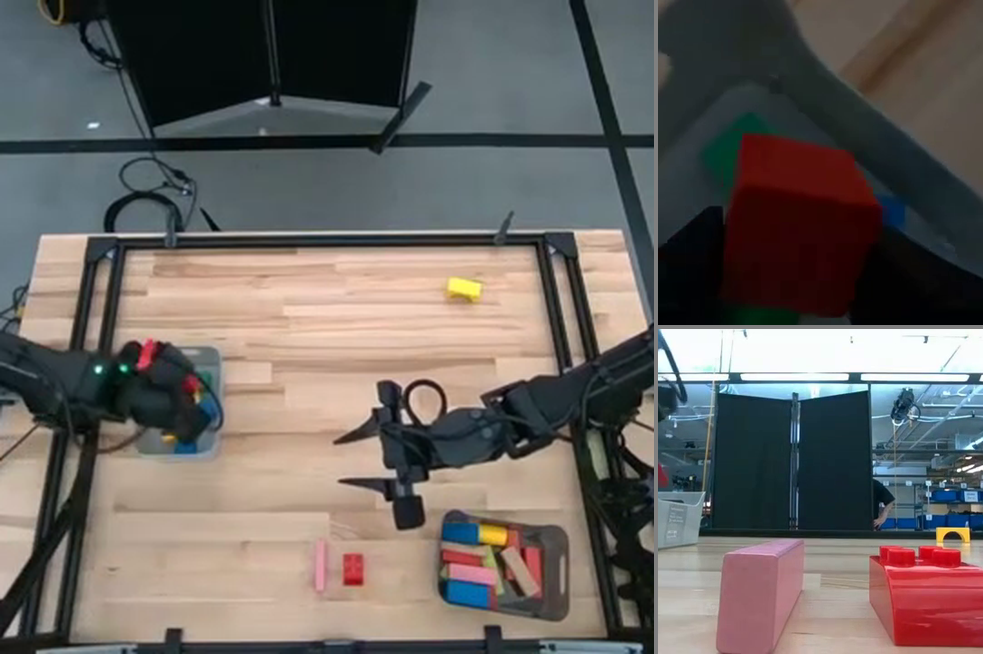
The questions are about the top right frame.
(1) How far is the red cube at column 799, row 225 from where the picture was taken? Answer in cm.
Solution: 8.2 cm.
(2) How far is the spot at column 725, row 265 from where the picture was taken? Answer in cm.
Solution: 8.3 cm.
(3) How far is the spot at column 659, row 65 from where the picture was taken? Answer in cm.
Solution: 20.1 cm.
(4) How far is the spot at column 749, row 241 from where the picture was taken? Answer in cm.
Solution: 8.1 cm.
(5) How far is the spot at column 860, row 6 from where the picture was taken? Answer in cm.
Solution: 21.7 cm.
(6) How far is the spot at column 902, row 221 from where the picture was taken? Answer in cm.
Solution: 17.0 cm.
